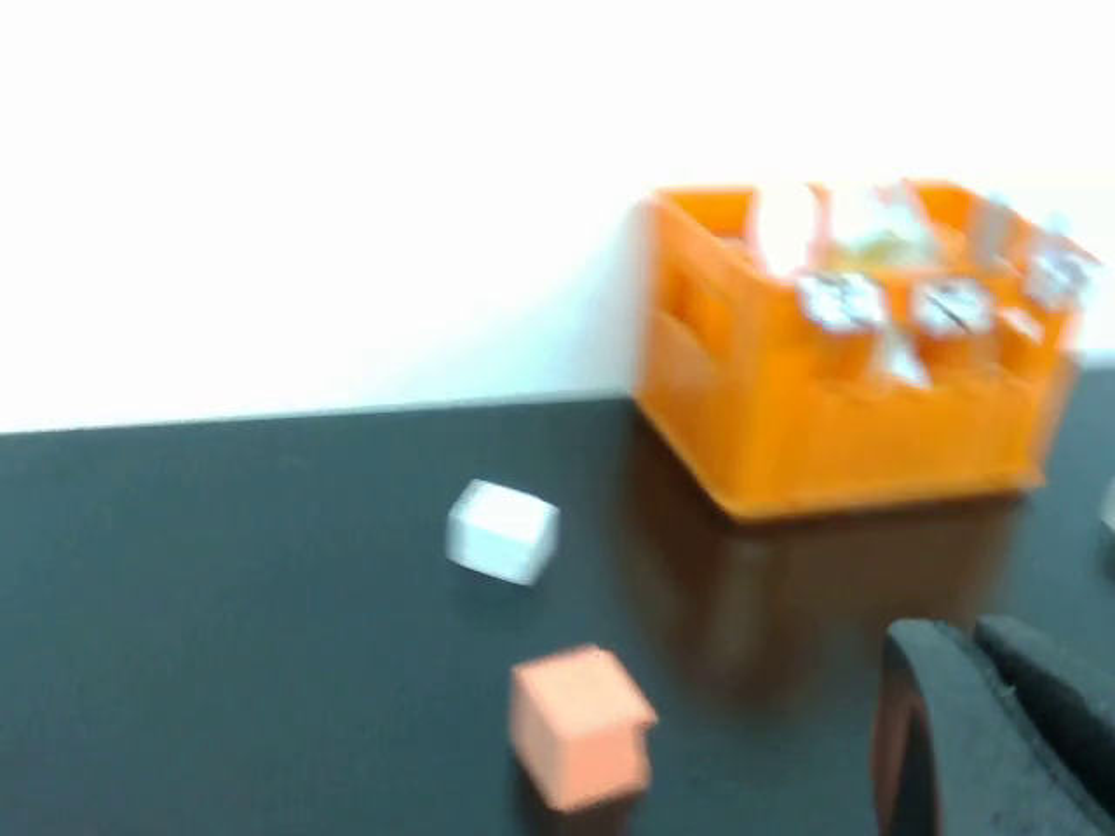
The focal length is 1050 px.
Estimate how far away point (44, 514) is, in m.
0.524
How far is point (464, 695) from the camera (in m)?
0.435
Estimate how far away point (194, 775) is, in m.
0.390
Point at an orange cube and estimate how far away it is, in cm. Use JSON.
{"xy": [582, 718], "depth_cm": 37.8}
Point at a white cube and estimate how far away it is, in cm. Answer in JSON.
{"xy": [500, 535], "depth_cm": 49.2}
